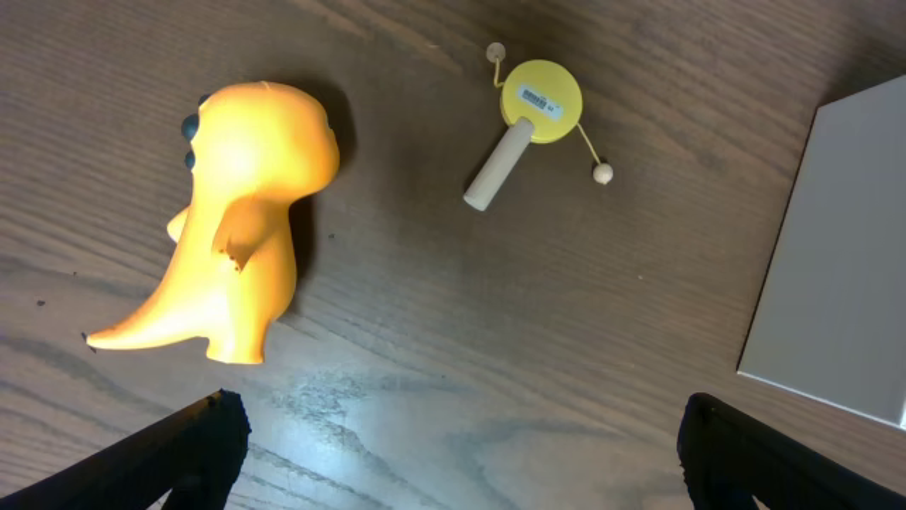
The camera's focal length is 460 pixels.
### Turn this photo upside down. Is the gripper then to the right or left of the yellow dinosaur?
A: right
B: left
B: left

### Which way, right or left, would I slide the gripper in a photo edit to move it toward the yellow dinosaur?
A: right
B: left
B: left

